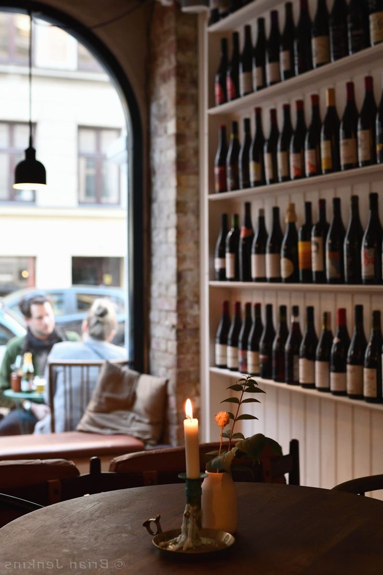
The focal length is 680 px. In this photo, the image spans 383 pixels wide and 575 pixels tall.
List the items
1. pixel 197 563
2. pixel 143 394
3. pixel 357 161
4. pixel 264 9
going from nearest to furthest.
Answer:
1. pixel 197 563
2. pixel 357 161
3. pixel 264 9
4. pixel 143 394

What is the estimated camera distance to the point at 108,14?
4410 mm

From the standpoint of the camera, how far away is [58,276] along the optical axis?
452 centimetres

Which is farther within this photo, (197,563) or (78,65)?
(78,65)

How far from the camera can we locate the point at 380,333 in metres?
2.72

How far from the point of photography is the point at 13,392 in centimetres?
434

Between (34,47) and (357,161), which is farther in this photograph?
(34,47)

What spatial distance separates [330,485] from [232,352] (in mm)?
814

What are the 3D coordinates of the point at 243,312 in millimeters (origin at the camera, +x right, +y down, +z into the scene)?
(276, 132, 3615)

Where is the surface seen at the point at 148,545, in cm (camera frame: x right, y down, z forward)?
(-9, 54, 143)

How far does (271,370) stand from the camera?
3.24 m

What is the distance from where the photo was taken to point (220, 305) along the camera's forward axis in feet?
12.1

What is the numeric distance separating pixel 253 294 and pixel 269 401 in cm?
56

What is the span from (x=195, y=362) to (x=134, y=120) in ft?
5.43

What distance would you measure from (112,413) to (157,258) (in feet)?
3.38

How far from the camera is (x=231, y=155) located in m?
3.52

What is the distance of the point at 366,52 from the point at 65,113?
8.04 ft

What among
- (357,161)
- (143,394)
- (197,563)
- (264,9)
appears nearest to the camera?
(197,563)

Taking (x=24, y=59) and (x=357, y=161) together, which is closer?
(x=357, y=161)

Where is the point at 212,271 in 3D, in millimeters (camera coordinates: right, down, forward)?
(113, -85, 3648)

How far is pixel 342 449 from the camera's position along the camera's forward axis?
2969 millimetres

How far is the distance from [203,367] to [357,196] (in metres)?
1.72

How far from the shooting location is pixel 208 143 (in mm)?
3611
